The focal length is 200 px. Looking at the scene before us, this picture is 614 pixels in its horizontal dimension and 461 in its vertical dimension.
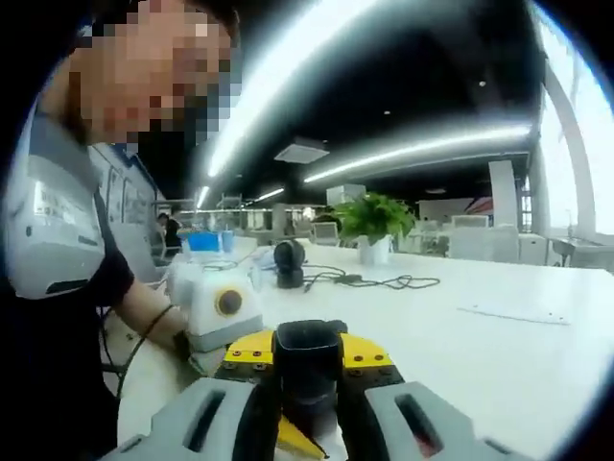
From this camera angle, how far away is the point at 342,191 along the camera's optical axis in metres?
5.019

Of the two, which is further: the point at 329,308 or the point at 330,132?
the point at 330,132

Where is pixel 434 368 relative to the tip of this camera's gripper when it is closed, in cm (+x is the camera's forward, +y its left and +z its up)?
(6.2, -14.1, -11.4)

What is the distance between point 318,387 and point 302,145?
12.763 feet

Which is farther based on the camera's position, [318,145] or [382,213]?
[318,145]

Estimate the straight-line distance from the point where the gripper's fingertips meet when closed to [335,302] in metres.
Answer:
0.359

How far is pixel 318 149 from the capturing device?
3.723 meters

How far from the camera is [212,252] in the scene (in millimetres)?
1298

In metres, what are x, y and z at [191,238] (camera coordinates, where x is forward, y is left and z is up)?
(1.214, 0.863, -0.010)

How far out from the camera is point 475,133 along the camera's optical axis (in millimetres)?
2393

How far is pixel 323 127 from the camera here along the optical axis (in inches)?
124.61

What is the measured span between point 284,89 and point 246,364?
2.925 m

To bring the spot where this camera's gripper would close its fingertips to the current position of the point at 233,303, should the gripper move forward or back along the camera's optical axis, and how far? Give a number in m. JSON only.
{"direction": "forward", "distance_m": 0.042}

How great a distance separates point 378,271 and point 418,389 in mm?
739

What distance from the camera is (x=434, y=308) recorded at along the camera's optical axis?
36.9 centimetres

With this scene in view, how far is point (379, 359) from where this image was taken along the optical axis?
0.245 feet

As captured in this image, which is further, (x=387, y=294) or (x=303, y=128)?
(x=303, y=128)

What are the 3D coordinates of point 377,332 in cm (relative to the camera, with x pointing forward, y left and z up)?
(30.8, -10.4, -16.3)

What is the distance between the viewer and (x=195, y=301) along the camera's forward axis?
0.146 metres

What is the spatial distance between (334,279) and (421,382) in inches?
18.96

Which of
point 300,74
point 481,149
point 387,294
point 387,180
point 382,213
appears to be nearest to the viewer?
point 387,294

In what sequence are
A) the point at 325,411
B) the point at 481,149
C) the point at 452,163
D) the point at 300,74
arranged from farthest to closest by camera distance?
the point at 452,163
the point at 481,149
the point at 300,74
the point at 325,411

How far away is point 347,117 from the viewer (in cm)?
283.8

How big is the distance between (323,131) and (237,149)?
184.4 cm

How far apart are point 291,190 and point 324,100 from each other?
342.0cm

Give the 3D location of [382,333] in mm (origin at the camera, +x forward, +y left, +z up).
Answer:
(304, -112, -163)

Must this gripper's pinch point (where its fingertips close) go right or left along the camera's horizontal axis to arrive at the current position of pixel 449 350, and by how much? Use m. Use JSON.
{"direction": "right", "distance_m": 0.186}
